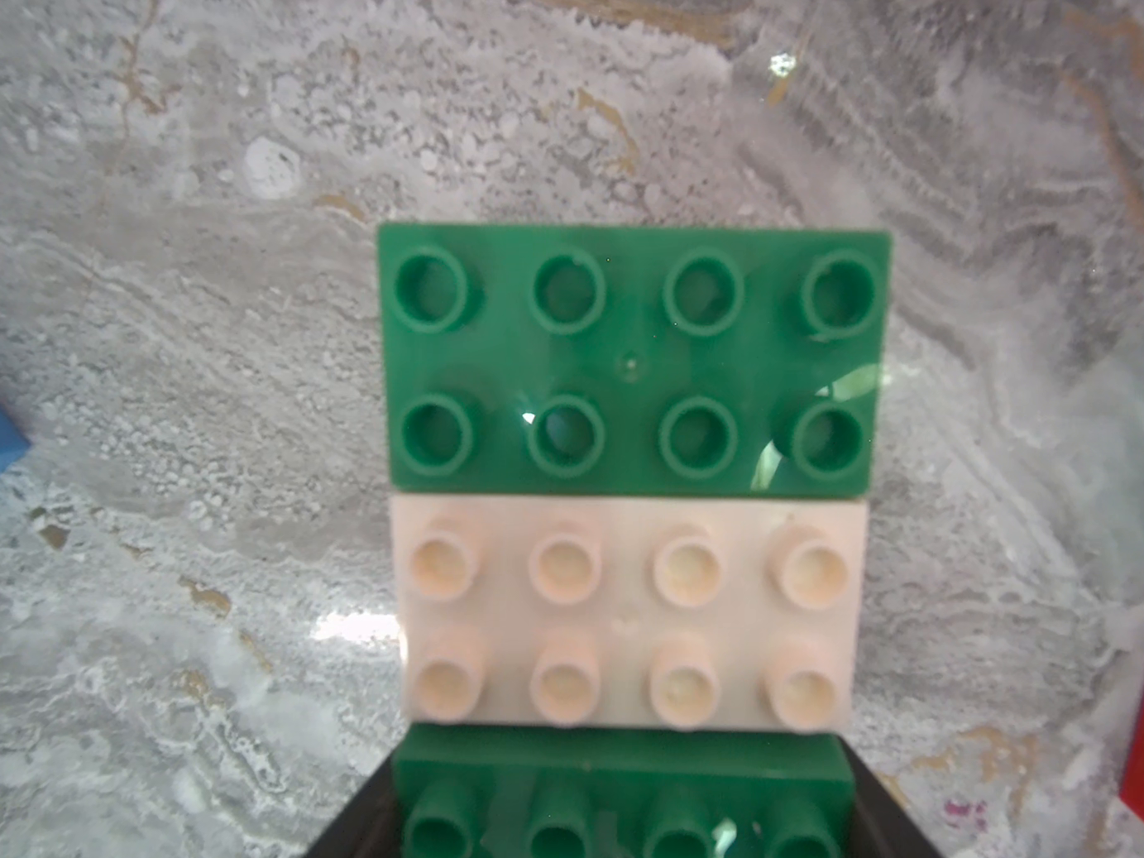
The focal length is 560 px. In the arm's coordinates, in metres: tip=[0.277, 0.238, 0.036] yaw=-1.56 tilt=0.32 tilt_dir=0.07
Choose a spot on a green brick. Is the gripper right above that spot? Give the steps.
Green brick: pixel (515, 807)
Where the gripper would land: (616, 769)
Error right in the image ≈ -0.014 m
Error up in the image ≈ 0.008 m (measured parallel to the ground, though from here the point appears below the landing spot)
Image right, in the arm's axes = (cos(yaw), sin(yaw)) = (cos(-1.56), sin(-1.56)) = (0.011, -1.000)
Image up, in the arm's axes = (-sin(yaw), cos(yaw)) = (1.000, 0.011)
Move = error right · image right + error up · image up = -0.014 · (0.011, -1.000) + 0.008 · (1.000, 0.011) = (0.008, 0.014) m
New position = tip + move = (0.277, 0.238) + (0.008, 0.014) = (0.285, 0.252) m
Length of the move = √(0.008² + 0.014²) = 0.016 m
Lined up (within 0.02 m)? 0.016 < 0.02, so yes
